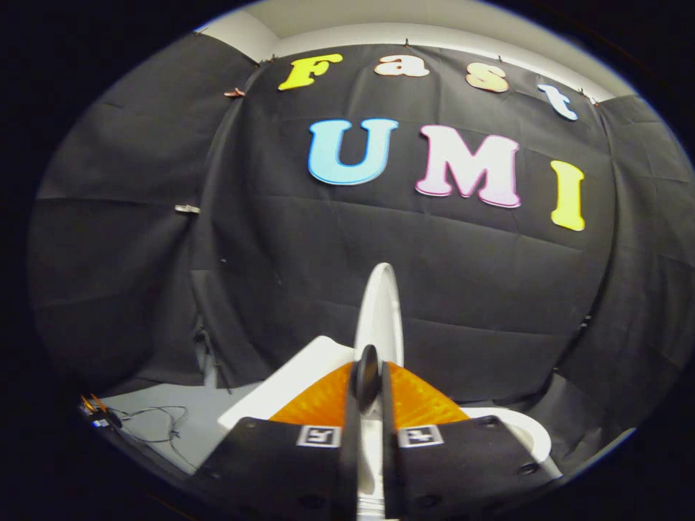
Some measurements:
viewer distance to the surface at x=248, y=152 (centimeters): 84.9
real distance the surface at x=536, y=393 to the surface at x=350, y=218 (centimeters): 118.3
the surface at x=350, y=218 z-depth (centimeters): 75.0
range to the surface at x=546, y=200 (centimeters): 58.2
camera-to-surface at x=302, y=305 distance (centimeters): 82.6
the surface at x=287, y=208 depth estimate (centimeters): 80.6
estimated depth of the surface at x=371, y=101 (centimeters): 71.9
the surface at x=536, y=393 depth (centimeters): 63.8
